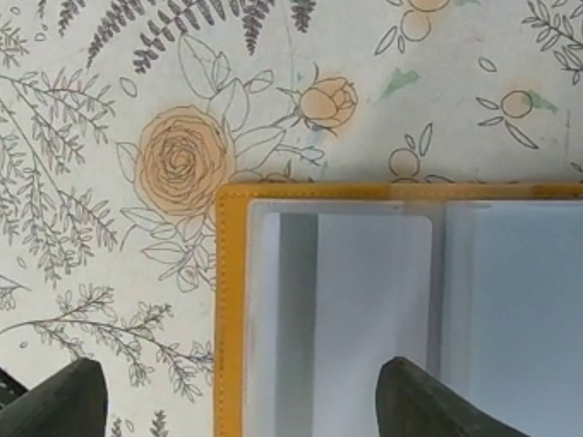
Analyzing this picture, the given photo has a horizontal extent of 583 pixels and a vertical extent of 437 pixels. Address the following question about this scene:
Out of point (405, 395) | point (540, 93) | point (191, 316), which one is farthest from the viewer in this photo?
point (191, 316)

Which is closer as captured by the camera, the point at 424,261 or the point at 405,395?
the point at 405,395

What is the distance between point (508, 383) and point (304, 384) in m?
0.063

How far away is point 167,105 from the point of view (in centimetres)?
26.7

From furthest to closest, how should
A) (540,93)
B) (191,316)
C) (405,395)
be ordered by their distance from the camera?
(191,316) > (540,93) > (405,395)

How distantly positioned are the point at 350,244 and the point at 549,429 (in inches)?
3.11

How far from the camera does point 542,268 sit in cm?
20.9

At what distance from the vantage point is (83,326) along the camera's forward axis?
11.08 inches

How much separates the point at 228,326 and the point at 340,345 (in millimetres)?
41

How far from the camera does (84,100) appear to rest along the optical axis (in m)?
0.280

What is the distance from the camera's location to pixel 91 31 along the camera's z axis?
279 millimetres

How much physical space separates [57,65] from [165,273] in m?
0.092

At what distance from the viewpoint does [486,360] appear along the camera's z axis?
0.221 meters

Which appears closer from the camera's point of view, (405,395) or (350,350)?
(405,395)

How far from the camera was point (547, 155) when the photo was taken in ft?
0.721

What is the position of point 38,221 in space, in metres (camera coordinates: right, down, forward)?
(-0.100, 0.001, 0.289)

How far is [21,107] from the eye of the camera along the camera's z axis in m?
0.292

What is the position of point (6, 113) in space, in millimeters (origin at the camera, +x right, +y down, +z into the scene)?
(-115, -42, 295)

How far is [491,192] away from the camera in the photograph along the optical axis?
0.733 ft

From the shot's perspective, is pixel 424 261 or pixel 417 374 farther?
pixel 424 261

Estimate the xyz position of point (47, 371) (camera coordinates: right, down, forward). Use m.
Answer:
(-0.098, 0.061, 0.288)

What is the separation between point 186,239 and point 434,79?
0.328 ft

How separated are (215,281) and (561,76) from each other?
12.5 centimetres
